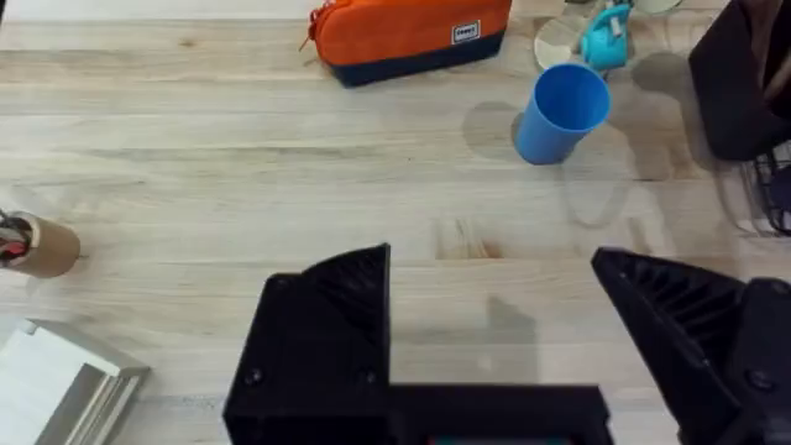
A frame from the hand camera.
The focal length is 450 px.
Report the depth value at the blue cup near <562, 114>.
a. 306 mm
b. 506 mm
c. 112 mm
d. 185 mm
b. 506 mm

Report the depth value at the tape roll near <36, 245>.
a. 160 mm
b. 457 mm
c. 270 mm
b. 457 mm

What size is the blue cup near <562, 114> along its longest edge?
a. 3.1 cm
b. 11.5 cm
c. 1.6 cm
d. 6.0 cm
b. 11.5 cm

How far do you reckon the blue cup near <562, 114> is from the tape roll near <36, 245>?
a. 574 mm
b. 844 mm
a. 574 mm

